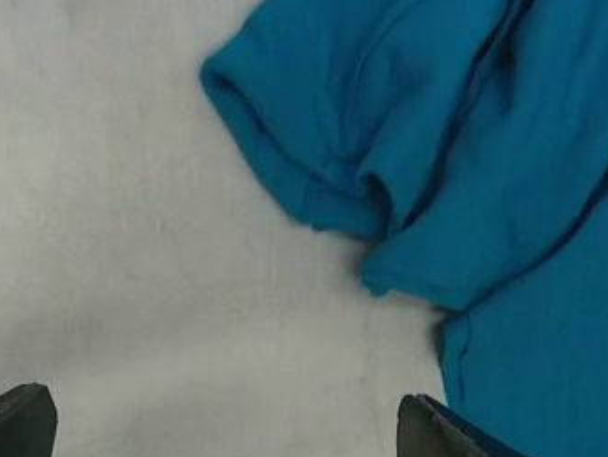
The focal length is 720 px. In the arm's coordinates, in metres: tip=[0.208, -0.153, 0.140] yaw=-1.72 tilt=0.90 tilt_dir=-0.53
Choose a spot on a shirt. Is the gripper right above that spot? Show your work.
Shirt: pixel (543, 210)
Where the gripper would land: (88, 347)
Gap right in the image ≈ 0.193 m
Gap up in the image ≈ 0.058 m
Image right, in the arm's axes = (cos(yaw), sin(yaw)) = (cos(-1.72), sin(-1.72)) = (-0.149, -0.989)
Image up, in the arm's axes = (-sin(yaw), cos(yaw)) = (0.989, -0.149)
Move = gap right × image right + gap up × image up = 0.193 × (-0.149, -0.989) + 0.058 × (0.989, -0.149) = (0.029, -0.200) m
Target = tip + move = (0.208, -0.153) + (0.029, -0.200) = (0.237, -0.353) m
Distance to move = √(0.029² + (-0.200)²) = 0.202 m
Lined up (within 0.02 m)? 0.202 ≥ 0.02, so no
